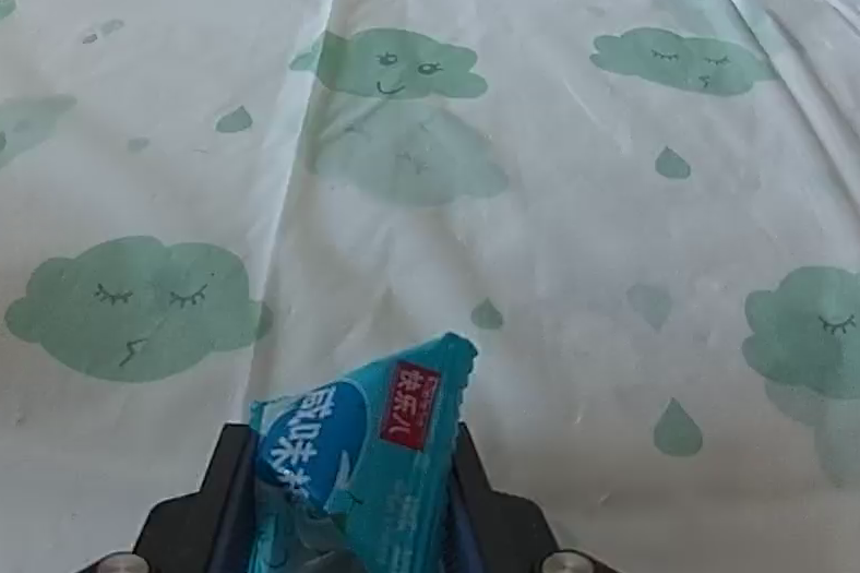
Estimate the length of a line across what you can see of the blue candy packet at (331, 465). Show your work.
True size ≈ 3.1 cm
Edge pixels: (254, 463), (448, 469)
Size in the image = √((448 − 254)² + (469 − 463)²) = 194 px
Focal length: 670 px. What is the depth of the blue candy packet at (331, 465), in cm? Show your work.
Depth = focal length × true size / size in the image = 670 × 3.1 / 194 = 10.7 cm
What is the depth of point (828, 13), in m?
0.234
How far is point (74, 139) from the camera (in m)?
0.211
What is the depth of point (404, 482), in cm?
9.6
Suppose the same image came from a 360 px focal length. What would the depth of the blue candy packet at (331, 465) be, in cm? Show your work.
Depth = focal length × true size / size in the image = 360 × 3.1 / 194 = 5.8 cm
